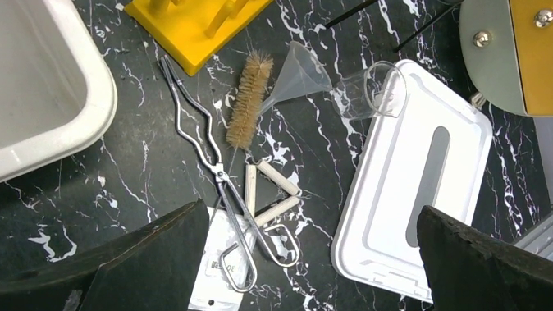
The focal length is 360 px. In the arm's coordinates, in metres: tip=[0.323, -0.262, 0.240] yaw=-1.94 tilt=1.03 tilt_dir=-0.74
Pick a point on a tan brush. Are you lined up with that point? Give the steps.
Tan brush: pixel (259, 62)
Spot straight below the gripper: (193, 196)
Error right in the picture: about 0.054 m
Error up in the picture: about 0.130 m
Picture right, in the arm's axes = (cos(yaw), sin(yaw)) = (cos(-1.94), sin(-1.94)) = (-0.361, -0.933)
Picture up, in the arm's axes = (-sin(yaw), cos(yaw)) = (0.933, -0.361)
Move = error right * picture right + error up * picture up = 0.054 * (-0.361, -0.933) + 0.130 * (0.933, -0.361) = (0.102, -0.097) m
Goal = tip + move = (0.323, -0.262) + (0.102, -0.097) = (0.425, -0.359) m
Distance to move = sqrt(0.102^2 + (-0.097)^2) = 0.141 m
Lined up (within 0.02 m)? 0.141 >= 0.02, so no
